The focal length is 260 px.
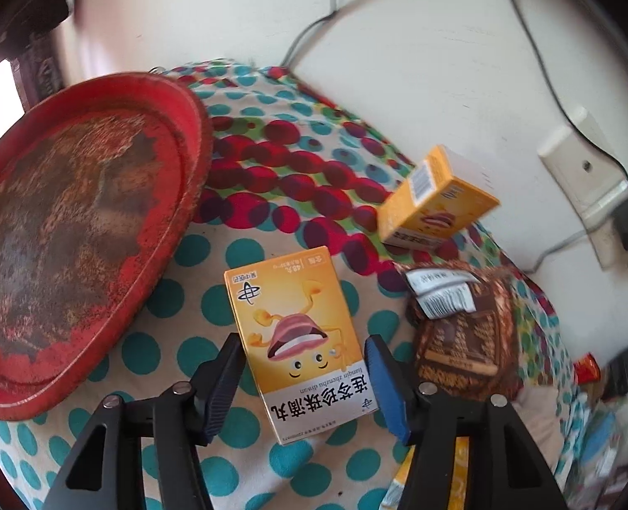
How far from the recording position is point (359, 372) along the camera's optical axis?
107 mm

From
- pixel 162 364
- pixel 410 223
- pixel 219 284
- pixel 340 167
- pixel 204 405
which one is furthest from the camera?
pixel 340 167

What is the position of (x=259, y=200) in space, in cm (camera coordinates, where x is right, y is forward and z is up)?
(-4.0, 18.0, 4.0)

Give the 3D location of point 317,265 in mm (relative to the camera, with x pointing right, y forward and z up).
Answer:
(2, 121, -5)

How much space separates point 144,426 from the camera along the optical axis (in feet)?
0.174

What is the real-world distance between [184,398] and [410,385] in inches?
2.94

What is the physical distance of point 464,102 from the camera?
0.188 meters

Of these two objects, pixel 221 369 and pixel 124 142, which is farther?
pixel 124 142

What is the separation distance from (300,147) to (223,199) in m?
0.093

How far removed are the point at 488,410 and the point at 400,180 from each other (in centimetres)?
22.6

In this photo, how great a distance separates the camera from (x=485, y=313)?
0.122 m

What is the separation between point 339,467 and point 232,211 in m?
0.184

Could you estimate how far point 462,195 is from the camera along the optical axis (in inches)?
5.22

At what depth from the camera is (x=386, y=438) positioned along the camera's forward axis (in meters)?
0.131

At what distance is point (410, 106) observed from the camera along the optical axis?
0.228 meters

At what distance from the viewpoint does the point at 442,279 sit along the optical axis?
0.143 meters

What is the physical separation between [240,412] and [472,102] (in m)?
0.317

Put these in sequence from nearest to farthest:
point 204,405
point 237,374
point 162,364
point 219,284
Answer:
1. point 204,405
2. point 237,374
3. point 162,364
4. point 219,284

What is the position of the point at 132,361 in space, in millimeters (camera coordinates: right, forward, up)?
(-103, 108, -59)

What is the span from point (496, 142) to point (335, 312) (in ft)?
0.794

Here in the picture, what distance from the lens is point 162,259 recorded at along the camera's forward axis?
0.103 m

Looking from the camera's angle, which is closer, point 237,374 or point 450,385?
point 237,374

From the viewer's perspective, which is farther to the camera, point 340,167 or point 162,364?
point 340,167
